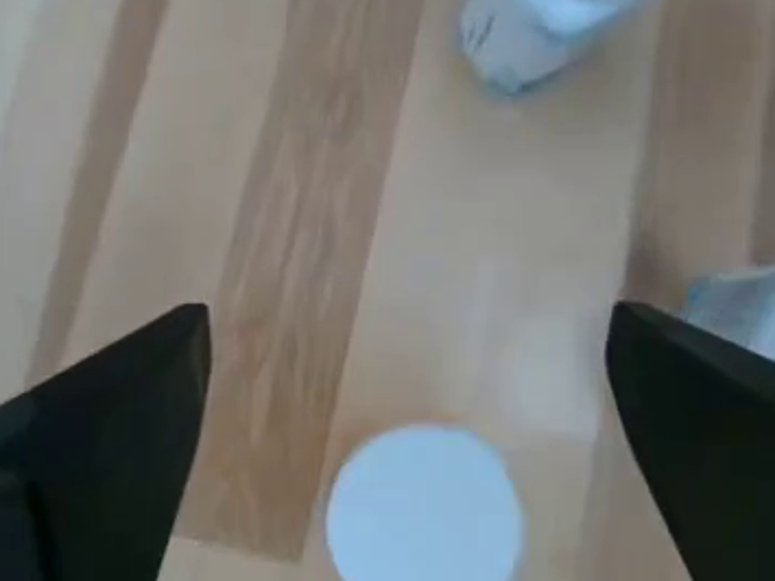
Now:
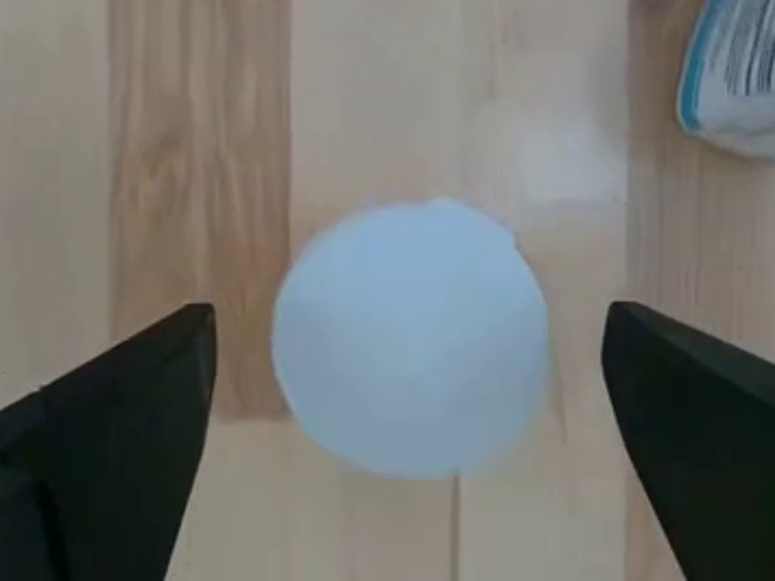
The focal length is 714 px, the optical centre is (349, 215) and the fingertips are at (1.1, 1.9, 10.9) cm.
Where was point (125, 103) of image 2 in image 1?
[234, 279]
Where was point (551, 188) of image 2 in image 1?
[541, 420]
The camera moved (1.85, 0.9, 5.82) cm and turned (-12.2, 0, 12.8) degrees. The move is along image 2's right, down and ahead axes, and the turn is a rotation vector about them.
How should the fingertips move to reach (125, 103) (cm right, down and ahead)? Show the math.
Same point in image 1: (234, 279)
Lens distortion: small
Without the rotation = (234, 279) rotated by (12.2, 0, -12.8) degrees = (234, 152)
Parallax in x = 234 − 125 = 109 px
Pixels from centre = 234 − 349 = -115 px
Depth = (focal length × move right − pixels from centre × move ahead) ÷ parallax = (714 × 1.85 − (-115) × 5.82) ÷ 109 = (1320.9 − (-669.3)) ÷ 109 = 1990.2 ÷ 109 = 18.3 cm
Right of the camera = (x − centre x) × depth ÷ focal length = (125 − 349) × 18.3 ÷ 714 = -5.7 cm
Down from the camera = (y − centre y) × depth ÷ focal length = (103 − 215) × 18.3 ÷ 714 = -2.9 cm
Offset = (right, down, depth) − fingertips = (-5.7, -2.9, 18.3) − (1.1, 1.9, 10.9) = (-6.8, -4.8, 7.4) cm
Between the fingers? no
